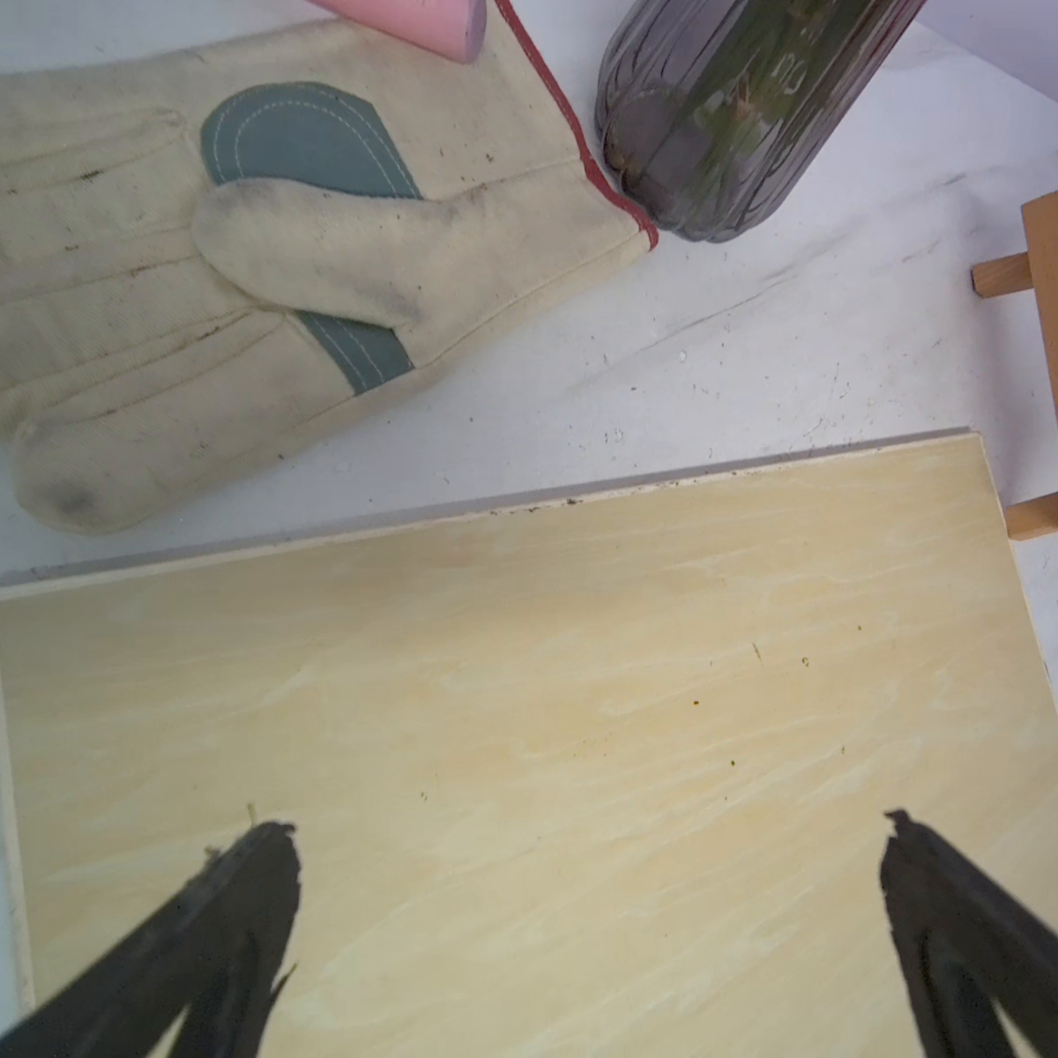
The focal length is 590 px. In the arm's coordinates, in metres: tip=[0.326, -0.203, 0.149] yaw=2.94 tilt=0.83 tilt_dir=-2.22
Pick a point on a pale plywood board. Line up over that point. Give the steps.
Pale plywood board: pixel (488, 692)
Going straight down, the gripper lands at: (448, 767)
Offset right in the image ≈ 0.012 m
Offset up in the image ≈ 0.024 m
Image right, in the arm's axes = (cos(yaw), sin(yaw)) = (cos(2.94), sin(2.94)) = (-0.980, 0.200)
Image up, in the arm's axes = (-sin(yaw), cos(yaw)) = (-0.200, -0.980)
Move = offset right × image right + offset up × image up = 0.012 × (-0.980, 0.200) + 0.024 × (-0.200, -0.980) = (-0.017, -0.021) m
Target = tip + move = (0.326, -0.203) + (-0.017, -0.021) = (0.309, -0.224) m
Length of the move = √((-0.017)² + (-0.021)²) = 0.027 m
Already lined up (within 0.02 m)? 0.027 ≥ 0.02, so no
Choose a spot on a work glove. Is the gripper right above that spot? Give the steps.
Work glove: pixel (212, 244)
Going straight down, the gripper lands at: (448, 767)
Offset right in the image ≈ -0.089 m
Offset up in the image ≈ 0.155 m
Image right, in the arm's axes = (cos(yaw), sin(yaw)) = (cos(2.94), sin(2.94)) = (-0.980, 0.200)
Image up, in the arm's axes = (-sin(yaw), cos(yaw)) = (-0.200, -0.980)
Move = offset right × image right + offset up × image up = -0.089 × (-0.980, 0.200) + 0.155 × (-0.200, -0.980) = (0.056, -0.170) m
Target = tip + move = (0.326, -0.203) + (0.056, -0.170) = (0.382, -0.373) m
Length of the move = √(0.056² + (-0.170)²) = 0.179 m
Lined up (within 0.02 m)? 0.179 ≥ 0.02, so no
